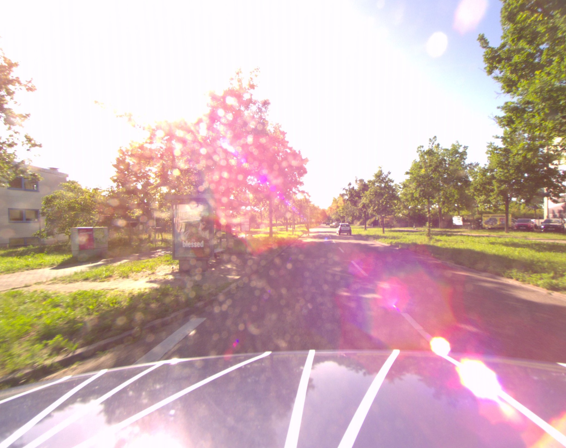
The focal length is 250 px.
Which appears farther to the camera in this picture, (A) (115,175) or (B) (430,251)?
(A) (115,175)

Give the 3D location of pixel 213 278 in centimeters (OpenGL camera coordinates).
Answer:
(-206, -169, -804)

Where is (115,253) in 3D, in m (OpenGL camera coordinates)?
(-8.37, -1.52, -13.87)

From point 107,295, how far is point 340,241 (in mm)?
17200

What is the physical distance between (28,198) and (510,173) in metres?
41.6

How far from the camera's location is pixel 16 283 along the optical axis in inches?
319

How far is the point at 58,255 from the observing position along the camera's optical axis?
13944 mm

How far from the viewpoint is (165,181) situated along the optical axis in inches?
497

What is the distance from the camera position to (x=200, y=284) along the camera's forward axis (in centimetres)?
741

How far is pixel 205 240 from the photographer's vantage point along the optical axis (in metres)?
8.32

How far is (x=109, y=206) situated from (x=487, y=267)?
26047 mm

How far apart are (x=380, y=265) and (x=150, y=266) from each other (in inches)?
342

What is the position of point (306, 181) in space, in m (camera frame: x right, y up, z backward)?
(4.07, 6.73, -39.23)

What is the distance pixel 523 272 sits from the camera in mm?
6952

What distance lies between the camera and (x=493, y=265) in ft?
26.5

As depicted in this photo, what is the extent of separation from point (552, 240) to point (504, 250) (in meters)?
8.99

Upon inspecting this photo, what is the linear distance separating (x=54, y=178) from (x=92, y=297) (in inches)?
1063

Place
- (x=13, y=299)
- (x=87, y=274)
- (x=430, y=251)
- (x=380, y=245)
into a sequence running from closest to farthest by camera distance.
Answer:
(x=13, y=299) → (x=87, y=274) → (x=430, y=251) → (x=380, y=245)

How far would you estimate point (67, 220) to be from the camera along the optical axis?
20.3 m

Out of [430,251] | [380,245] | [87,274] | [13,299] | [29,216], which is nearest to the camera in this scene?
[13,299]

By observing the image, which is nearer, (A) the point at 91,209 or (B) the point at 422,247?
(B) the point at 422,247

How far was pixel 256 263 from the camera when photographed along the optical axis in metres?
10.8

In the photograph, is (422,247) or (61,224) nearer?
(422,247)
